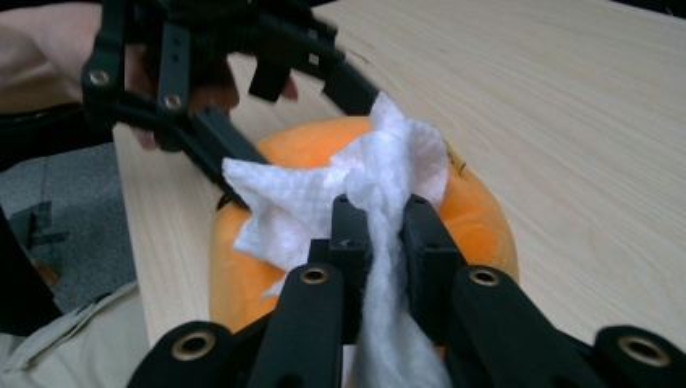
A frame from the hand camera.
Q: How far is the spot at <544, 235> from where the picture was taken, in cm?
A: 21.3 centimeters
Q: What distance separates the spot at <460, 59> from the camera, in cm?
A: 37.5 centimeters
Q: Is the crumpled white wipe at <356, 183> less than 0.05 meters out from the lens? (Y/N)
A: N
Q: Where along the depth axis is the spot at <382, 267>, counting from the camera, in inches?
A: 3.2 inches
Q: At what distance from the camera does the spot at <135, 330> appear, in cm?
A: 26.9 centimeters
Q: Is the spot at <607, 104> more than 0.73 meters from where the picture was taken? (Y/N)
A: N
